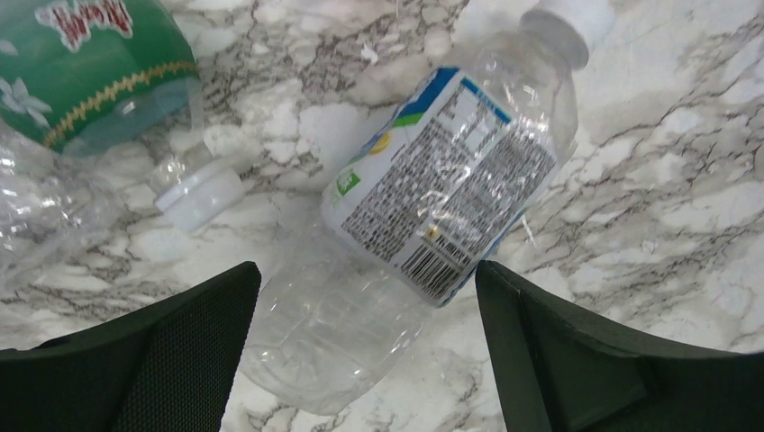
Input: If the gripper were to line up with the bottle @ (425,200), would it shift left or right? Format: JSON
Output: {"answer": "right"}
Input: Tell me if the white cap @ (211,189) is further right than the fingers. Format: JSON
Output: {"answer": false}
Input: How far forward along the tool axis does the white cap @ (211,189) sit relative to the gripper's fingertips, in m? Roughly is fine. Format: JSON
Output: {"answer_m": 0.02}
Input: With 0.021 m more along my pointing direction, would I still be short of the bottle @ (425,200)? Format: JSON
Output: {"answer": false}
